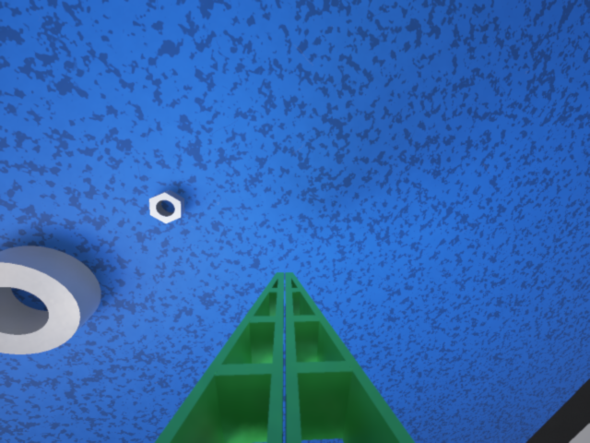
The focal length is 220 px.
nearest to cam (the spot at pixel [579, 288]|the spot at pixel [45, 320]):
the spot at pixel [45, 320]
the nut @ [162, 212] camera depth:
12.9 cm
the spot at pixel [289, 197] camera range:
14.5 cm
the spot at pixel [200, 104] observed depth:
11.8 cm
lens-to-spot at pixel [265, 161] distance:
13.5 cm
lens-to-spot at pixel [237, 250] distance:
15.1 cm
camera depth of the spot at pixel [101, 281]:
14.0 cm
